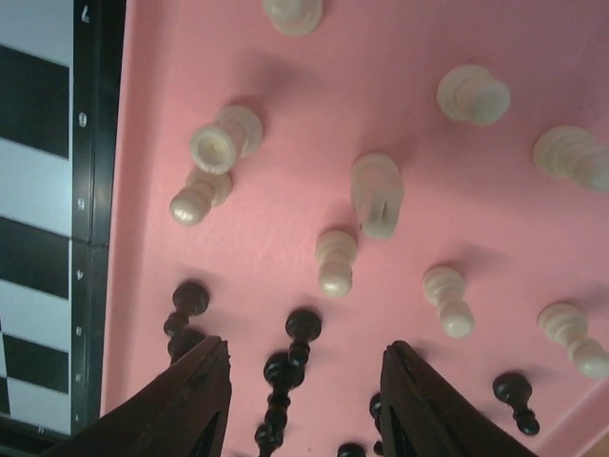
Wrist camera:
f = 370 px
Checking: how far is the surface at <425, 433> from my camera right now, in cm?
Roughly 6.3 centimetres from the viewpoint.
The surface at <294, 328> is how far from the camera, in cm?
It's 15.8 centimetres away.
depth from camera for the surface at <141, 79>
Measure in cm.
Its depth is about 12.0 centimetres.
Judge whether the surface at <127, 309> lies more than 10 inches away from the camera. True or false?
false
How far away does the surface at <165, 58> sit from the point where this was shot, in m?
I'd estimate 0.121 metres.
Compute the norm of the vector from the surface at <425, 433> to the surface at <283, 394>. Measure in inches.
Best guess: 4.4 inches.
